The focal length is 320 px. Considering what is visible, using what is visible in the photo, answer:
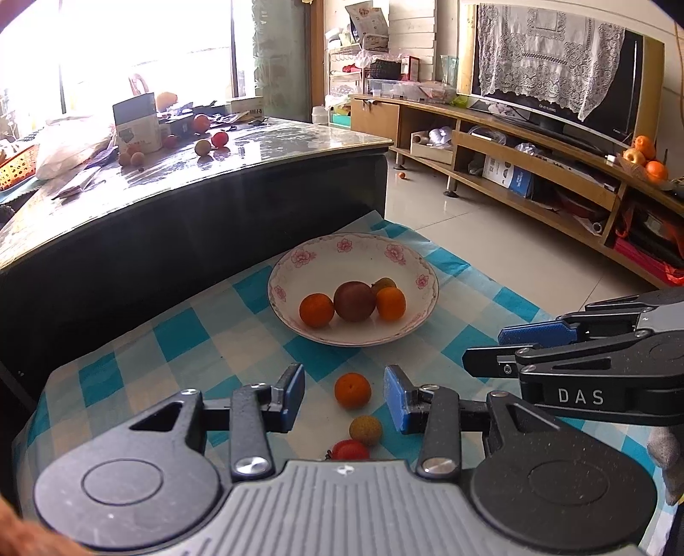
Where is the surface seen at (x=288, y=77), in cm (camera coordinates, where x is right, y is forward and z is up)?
(-50.2, 231.0, 195.1)

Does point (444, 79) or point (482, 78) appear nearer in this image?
point (482, 78)

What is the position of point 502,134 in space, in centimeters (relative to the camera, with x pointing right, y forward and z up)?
(61.0, 100.4, 62.8)

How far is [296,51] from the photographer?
219.7 cm

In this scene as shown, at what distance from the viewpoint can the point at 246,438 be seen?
0.072 m

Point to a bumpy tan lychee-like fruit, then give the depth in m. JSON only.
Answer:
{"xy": [365, 430], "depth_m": 0.230}

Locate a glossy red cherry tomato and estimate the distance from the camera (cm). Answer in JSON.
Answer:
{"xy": [349, 450], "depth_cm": 21.5}

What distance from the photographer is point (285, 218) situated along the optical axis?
0.394 meters

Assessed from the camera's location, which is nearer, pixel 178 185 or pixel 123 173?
pixel 178 185

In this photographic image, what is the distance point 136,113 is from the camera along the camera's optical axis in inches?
17.45

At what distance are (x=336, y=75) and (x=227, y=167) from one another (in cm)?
209.5

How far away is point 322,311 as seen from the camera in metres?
0.308

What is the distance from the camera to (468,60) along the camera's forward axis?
1.076m

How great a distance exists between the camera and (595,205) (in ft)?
2.964

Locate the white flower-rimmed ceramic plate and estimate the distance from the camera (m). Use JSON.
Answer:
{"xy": [299, 256], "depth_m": 0.381}

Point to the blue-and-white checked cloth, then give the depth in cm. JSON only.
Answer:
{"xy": [179, 342], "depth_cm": 31.1}

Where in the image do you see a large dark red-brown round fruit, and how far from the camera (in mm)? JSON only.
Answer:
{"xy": [354, 300], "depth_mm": 306}

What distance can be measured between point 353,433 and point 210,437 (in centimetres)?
12.4

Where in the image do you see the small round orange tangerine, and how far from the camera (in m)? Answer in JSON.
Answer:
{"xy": [352, 389], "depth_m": 0.256}

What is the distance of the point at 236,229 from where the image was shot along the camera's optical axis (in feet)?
1.178

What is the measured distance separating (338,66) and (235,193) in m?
2.088

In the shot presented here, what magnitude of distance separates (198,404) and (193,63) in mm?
2883

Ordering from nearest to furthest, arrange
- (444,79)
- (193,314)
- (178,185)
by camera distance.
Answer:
(178,185), (193,314), (444,79)
